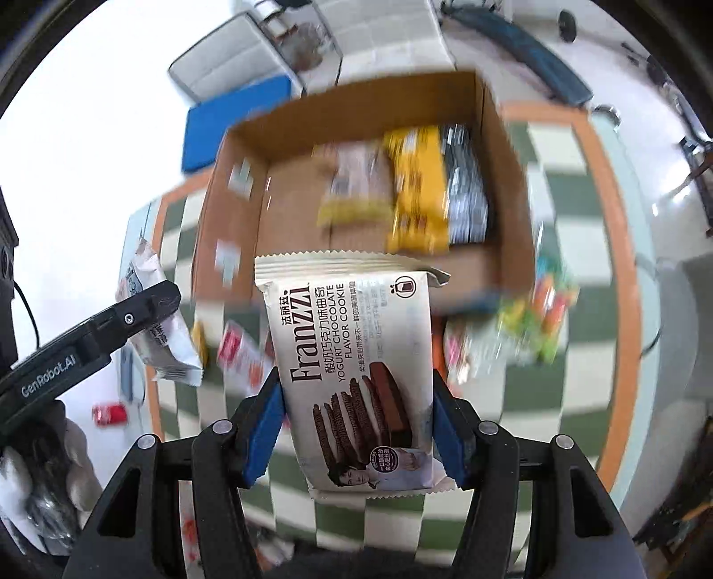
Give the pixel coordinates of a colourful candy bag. (539, 321)
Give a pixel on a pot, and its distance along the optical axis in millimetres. not in frame
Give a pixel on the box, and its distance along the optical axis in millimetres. (357, 103), 255 millimetres
